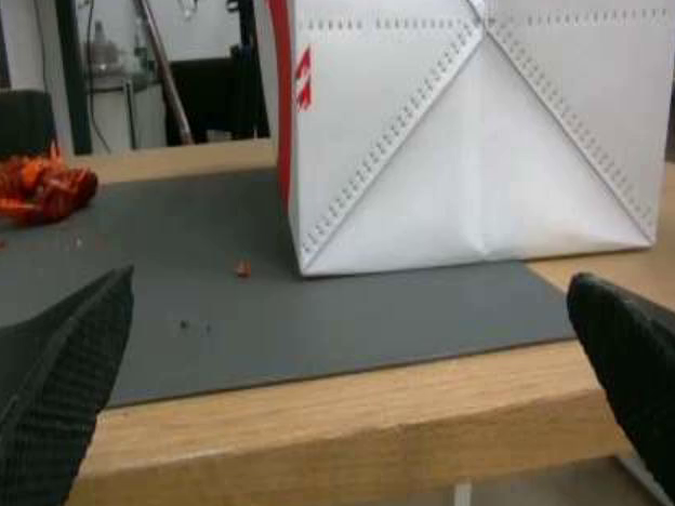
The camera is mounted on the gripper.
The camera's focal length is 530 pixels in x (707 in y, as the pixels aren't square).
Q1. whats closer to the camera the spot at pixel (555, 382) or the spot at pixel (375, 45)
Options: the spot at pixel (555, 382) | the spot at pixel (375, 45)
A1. the spot at pixel (555, 382)

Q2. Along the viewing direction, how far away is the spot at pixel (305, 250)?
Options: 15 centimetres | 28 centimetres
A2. 28 centimetres

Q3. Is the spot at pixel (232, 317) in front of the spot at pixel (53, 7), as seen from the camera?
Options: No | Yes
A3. Yes

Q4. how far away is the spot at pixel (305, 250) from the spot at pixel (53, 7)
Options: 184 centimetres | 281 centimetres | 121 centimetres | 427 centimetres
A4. 121 centimetres

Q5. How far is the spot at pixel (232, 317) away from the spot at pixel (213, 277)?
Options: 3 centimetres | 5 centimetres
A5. 5 centimetres

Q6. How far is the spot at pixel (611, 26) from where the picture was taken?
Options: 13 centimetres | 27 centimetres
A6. 27 centimetres

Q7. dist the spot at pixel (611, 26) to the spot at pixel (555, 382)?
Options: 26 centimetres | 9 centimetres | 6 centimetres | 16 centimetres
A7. 16 centimetres

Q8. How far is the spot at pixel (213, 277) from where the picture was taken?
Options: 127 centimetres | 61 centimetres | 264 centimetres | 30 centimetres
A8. 30 centimetres

